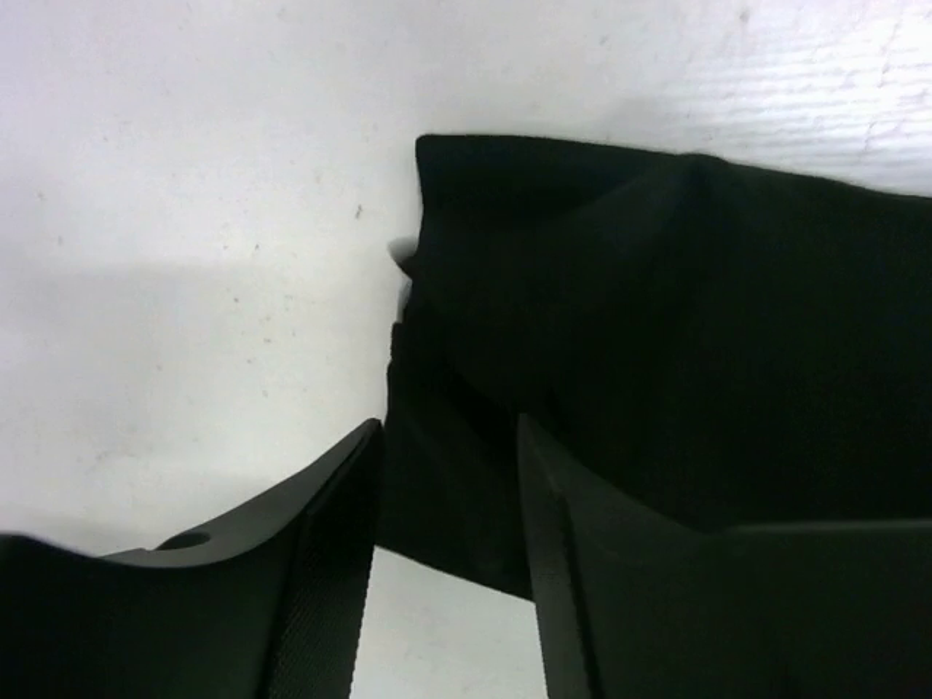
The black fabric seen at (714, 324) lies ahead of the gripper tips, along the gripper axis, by 47 millimetres.
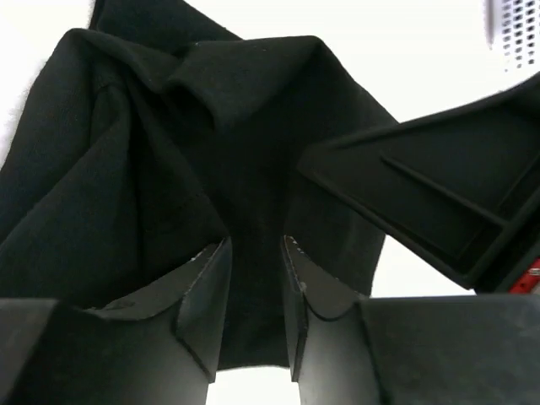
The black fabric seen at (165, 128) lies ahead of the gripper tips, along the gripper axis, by 32 millimetres.
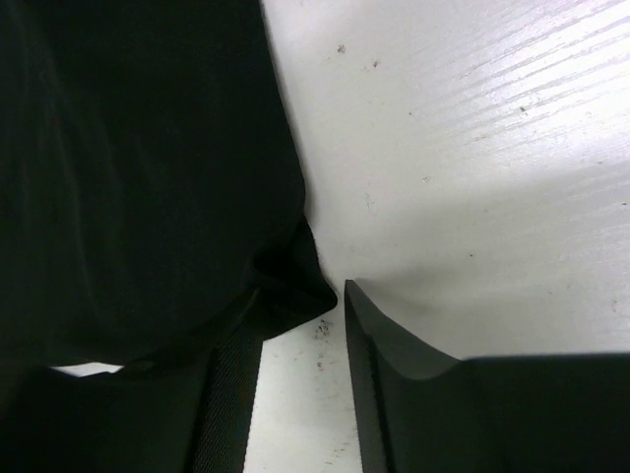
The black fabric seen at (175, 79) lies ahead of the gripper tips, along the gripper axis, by 91 millimetres.
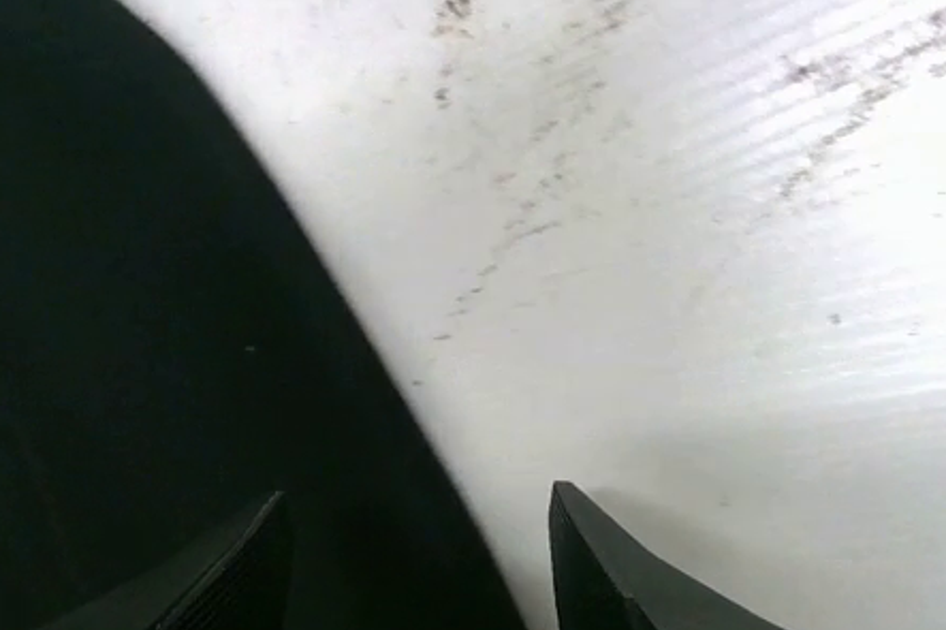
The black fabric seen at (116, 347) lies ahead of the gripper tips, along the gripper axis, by 67 millimetres.
